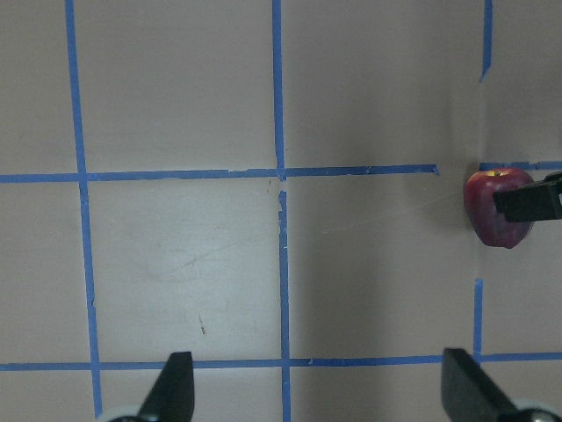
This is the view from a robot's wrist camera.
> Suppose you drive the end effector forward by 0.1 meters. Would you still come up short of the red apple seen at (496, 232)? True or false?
True.
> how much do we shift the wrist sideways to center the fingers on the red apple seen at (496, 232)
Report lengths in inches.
right: 8.4
